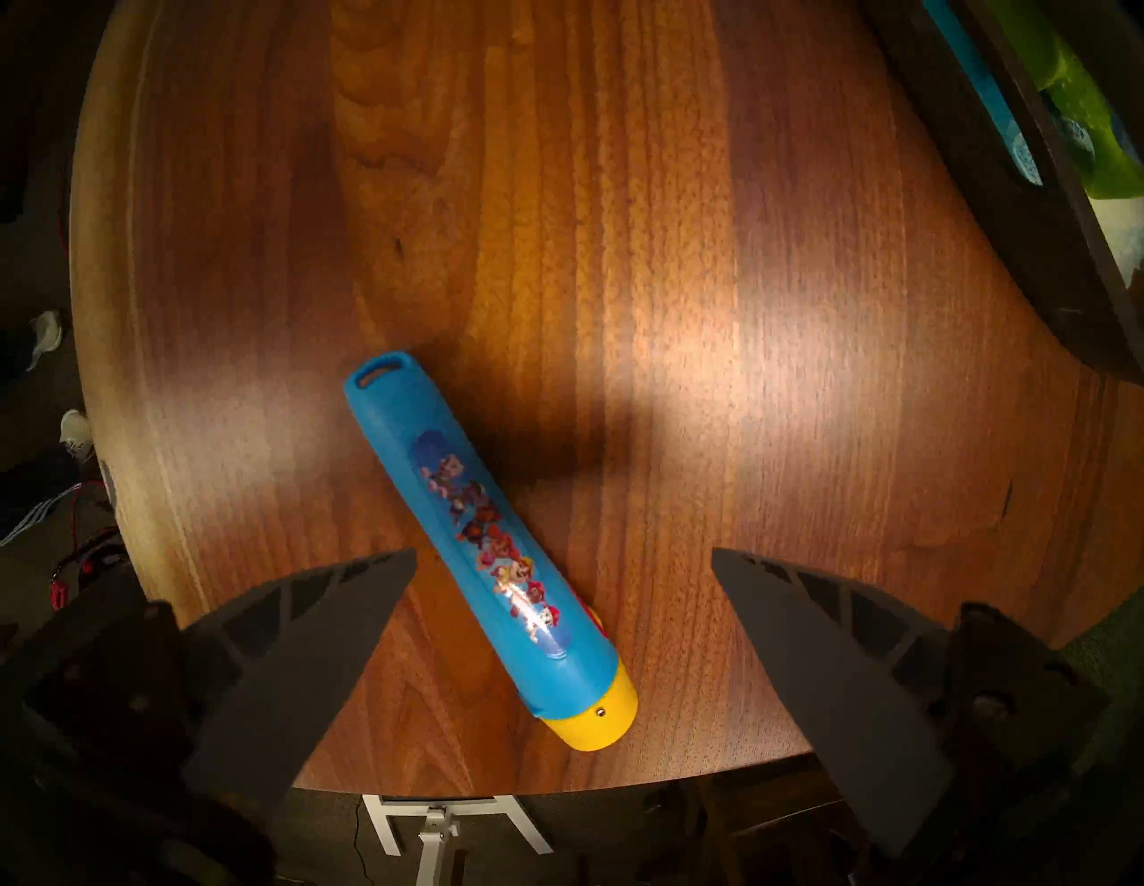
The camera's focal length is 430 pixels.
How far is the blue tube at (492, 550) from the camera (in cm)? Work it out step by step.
Physical size ≈ 2.7 cm
Edge pixels: (452, 575), (527, 530)
Size in the image = sqrt((527 - 452)^2 + (575 - 530)^2) = 87 px
Depth = focal length * physical size / size in the image = 430 * 2.7 / 87 = 13.3 cm
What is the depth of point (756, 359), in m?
0.15
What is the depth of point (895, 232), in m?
0.14
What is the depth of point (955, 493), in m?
0.16
